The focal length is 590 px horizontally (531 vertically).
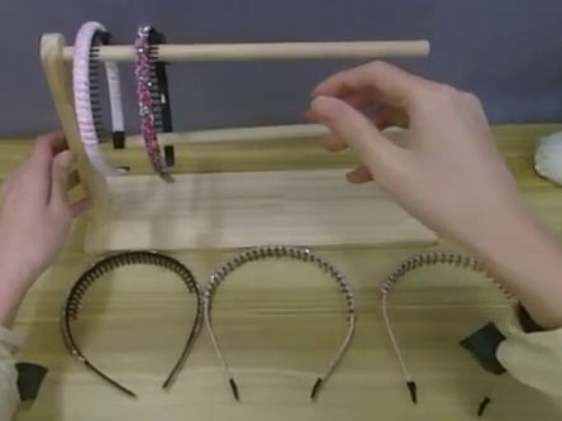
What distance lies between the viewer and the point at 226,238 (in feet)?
1.869

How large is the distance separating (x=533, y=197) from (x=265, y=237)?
280 mm

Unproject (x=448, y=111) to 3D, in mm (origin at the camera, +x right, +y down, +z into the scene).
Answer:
(86, -58, 316)

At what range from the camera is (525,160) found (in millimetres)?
669

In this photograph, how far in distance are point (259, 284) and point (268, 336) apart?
5.3 cm

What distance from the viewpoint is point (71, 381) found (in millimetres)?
479

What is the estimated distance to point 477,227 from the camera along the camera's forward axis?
1.026 ft

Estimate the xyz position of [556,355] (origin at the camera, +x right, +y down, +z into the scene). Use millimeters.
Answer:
(134, 79, 320)

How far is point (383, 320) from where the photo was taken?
20.85 inches

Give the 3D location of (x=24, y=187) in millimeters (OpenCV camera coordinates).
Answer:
(-191, -18, 423)

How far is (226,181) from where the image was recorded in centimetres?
61.2

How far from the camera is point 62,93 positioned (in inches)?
15.38

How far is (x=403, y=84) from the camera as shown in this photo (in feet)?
1.069

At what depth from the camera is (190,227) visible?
573 millimetres
